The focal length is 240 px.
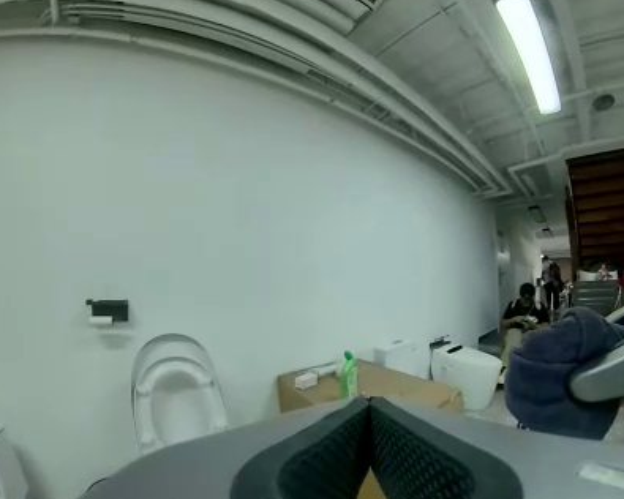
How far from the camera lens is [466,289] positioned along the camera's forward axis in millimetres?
2454

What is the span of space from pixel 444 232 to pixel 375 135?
1.268 m

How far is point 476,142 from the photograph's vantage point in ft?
7.649

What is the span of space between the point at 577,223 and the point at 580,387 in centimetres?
447.5

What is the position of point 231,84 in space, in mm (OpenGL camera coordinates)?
(-532, 1016, -1379)

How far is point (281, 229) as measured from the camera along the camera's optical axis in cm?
142.5

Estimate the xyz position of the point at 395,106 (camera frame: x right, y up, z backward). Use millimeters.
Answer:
(588, 1126, -1654)

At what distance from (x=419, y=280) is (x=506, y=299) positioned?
2694mm

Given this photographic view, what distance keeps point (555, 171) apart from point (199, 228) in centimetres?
398.9

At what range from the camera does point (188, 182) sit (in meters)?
1.208

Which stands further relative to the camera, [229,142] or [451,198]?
[451,198]

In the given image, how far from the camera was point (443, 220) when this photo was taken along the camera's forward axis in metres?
2.355

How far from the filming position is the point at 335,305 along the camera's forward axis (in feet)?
4.996

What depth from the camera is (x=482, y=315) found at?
2.637m

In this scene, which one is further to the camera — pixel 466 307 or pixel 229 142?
pixel 466 307

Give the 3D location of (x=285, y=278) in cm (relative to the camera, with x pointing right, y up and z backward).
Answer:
(-15.6, -16.5, -138.6)

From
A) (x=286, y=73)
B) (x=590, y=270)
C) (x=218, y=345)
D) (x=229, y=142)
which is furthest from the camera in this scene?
(x=590, y=270)

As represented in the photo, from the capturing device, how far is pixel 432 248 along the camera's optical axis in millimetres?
2157

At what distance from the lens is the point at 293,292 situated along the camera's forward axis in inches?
54.99

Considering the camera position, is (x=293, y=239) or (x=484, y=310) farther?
(x=484, y=310)

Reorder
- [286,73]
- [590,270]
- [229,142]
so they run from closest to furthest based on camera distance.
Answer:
[229,142]
[286,73]
[590,270]

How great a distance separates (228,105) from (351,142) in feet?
3.020

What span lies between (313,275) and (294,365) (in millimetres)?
554
